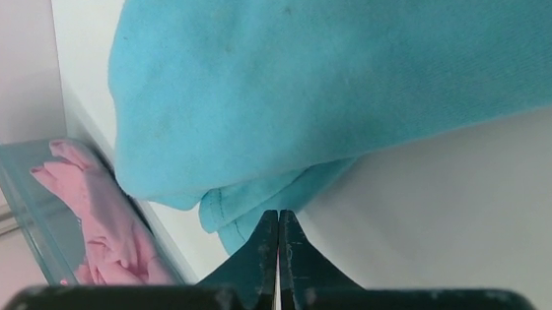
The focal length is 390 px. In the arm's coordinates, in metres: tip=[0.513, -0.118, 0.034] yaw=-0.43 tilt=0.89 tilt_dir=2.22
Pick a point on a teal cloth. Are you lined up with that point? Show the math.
Teal cloth: pixel (275, 57)
Spot straight below the gripper: (311, 200)
Gap right in the image ≈ 0.007 m (measured parallel to the ground, though from here the point appears left of the landing spot)
Gap up in the image ≈ 0.064 m
Image right, in the arm's axes = (cos(yaw), sin(yaw)) = (cos(-0.43), sin(-0.43)) = (0.909, -0.417)
Image up, in the arm's axes = (-sin(yaw), cos(yaw)) = (0.417, 0.909)
Move = gap right × image right + gap up × image up = 0.007 × (0.909, -0.417) + 0.064 × (0.417, 0.909) = (0.033, 0.055) m
New position = tip + move = (0.513, -0.118) + (0.033, 0.055) = (0.546, -0.063) m
Distance to move = √(0.033² + 0.055²) = 0.064 m
Lined up (within 0.02 m)? 0.064 ≥ 0.02, so no
